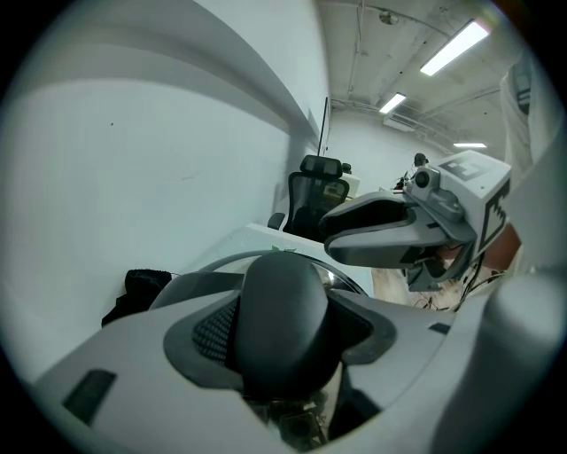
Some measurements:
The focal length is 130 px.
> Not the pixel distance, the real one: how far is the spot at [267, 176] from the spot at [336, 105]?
It comes to 4.852 meters.
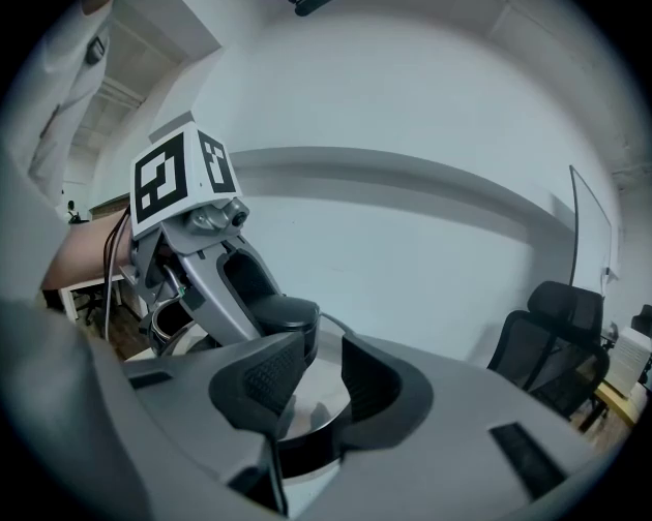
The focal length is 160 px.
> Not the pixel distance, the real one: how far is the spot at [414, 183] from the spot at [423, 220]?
It comes to 0.164 meters.
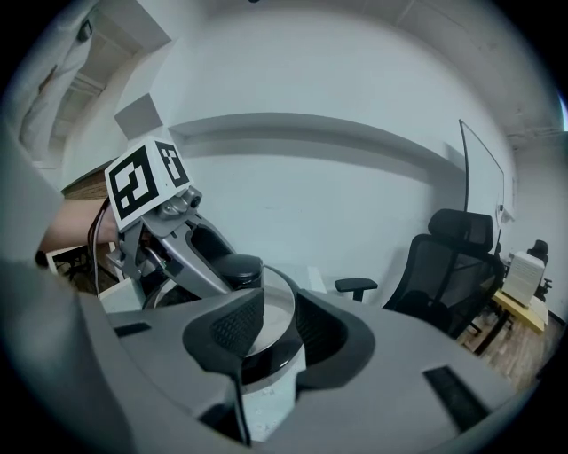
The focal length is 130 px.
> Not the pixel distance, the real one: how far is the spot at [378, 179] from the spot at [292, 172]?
It comes to 0.506 meters.
